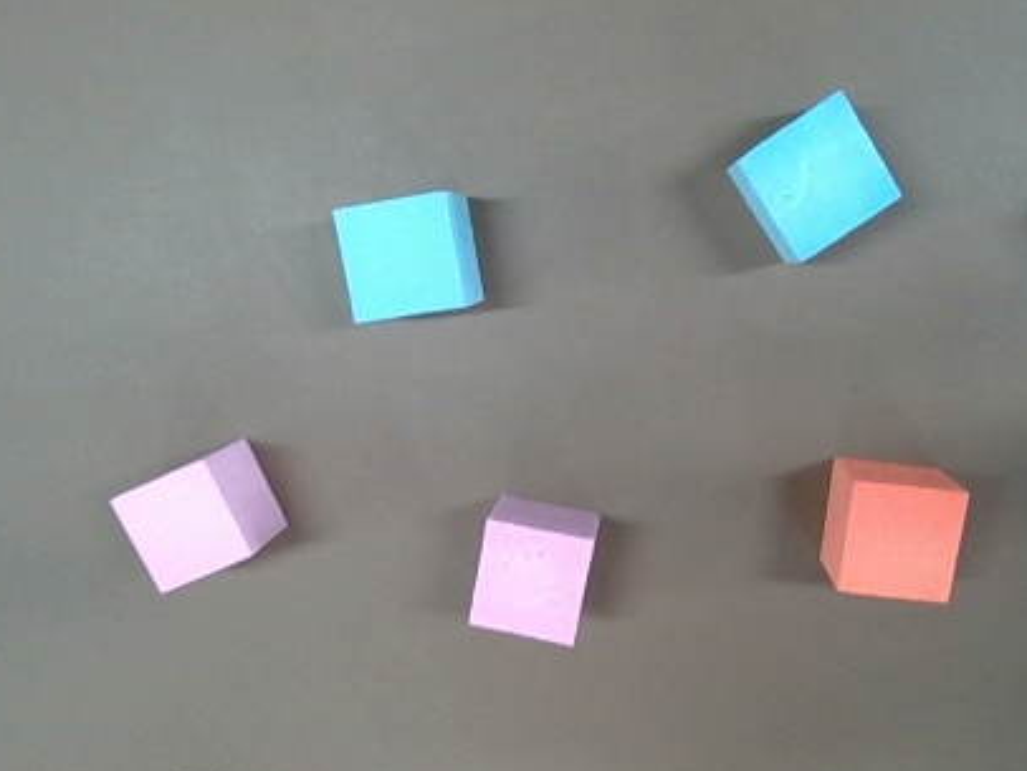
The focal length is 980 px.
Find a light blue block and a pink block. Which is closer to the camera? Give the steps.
Light blue block: pixel (813, 180), depth ≈ 48.2 cm
Pink block: pixel (206, 516), depth ≈ 54.1 cm
Depths: 48.2 < 54.1
Closer: light blue block
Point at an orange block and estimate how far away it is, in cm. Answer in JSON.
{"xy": [891, 537], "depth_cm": 51.7}
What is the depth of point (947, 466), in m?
0.569
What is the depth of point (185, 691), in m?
0.632
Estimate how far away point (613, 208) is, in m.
0.548
